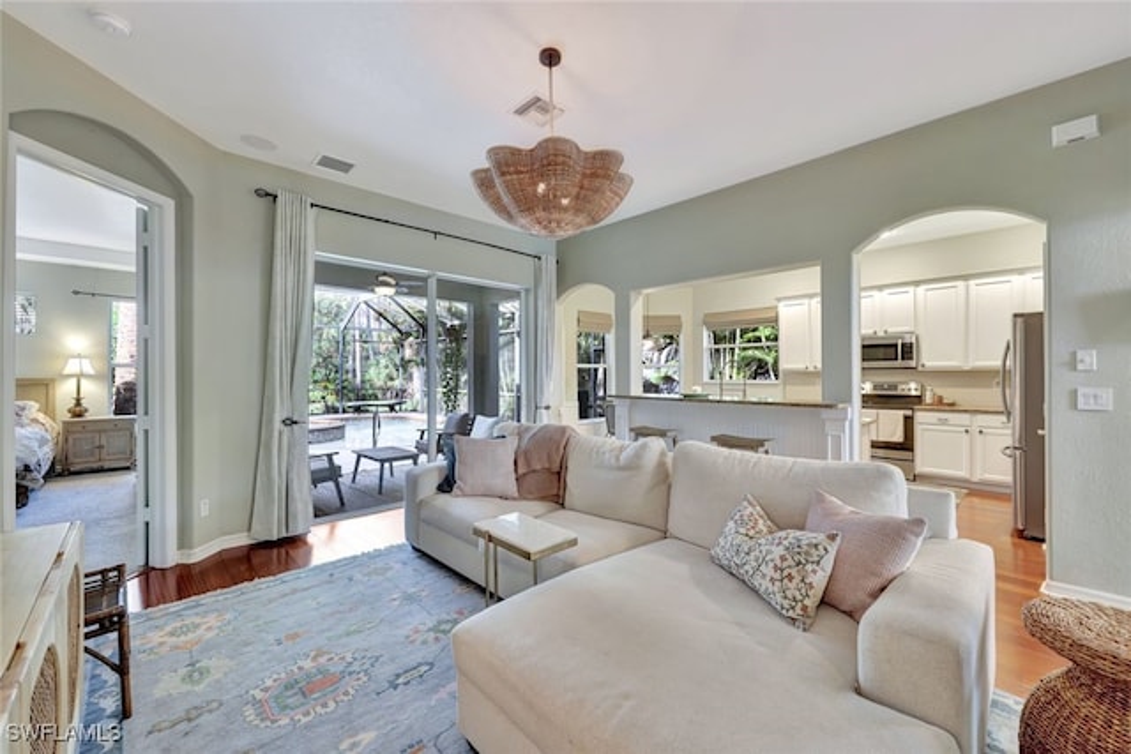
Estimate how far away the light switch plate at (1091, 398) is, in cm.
265.3
